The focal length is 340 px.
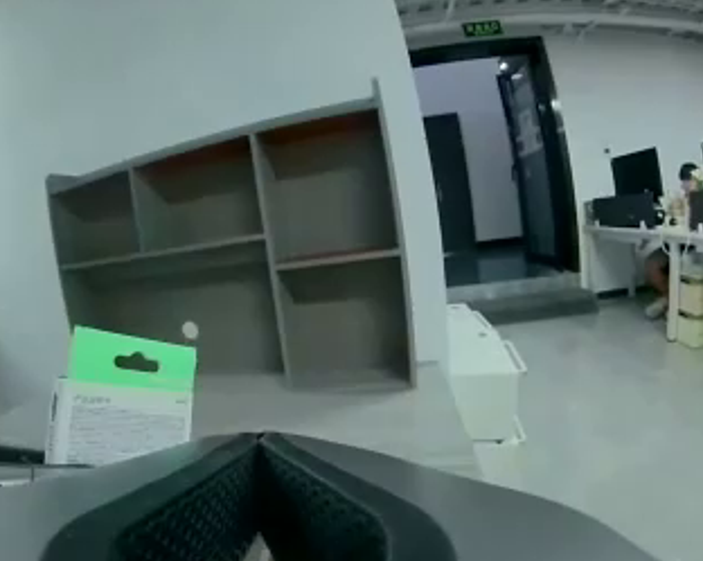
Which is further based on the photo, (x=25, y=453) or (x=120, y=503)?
(x=25, y=453)

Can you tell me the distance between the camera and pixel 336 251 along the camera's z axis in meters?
0.757

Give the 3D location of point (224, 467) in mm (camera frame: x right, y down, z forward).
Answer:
(-34, 54, 85)

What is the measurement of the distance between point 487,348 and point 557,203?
2569mm

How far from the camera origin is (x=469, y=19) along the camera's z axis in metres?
2.410

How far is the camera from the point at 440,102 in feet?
11.650

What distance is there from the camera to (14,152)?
0.757m

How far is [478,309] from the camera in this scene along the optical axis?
124.89 inches

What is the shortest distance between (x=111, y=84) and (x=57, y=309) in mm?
748

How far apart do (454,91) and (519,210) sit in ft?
4.871

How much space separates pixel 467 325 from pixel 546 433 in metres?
0.657

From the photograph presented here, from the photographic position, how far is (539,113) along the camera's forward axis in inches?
118.43

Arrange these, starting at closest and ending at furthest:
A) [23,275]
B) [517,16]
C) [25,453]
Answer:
[25,453] → [23,275] → [517,16]

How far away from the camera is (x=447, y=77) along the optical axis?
3.487 metres

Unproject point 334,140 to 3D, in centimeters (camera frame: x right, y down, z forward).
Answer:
(-2.9, -30.5, 71.5)

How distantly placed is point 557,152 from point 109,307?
3700 millimetres

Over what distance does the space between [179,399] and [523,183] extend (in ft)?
13.465

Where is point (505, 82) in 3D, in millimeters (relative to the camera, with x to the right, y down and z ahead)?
(1735, -2065, 3333)

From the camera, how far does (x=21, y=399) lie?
951 mm

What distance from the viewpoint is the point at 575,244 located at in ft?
10.350

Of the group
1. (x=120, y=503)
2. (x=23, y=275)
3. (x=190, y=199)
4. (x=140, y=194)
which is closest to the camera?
(x=120, y=503)

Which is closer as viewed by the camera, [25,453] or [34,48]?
[25,453]

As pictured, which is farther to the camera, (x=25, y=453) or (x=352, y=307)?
(x=352, y=307)
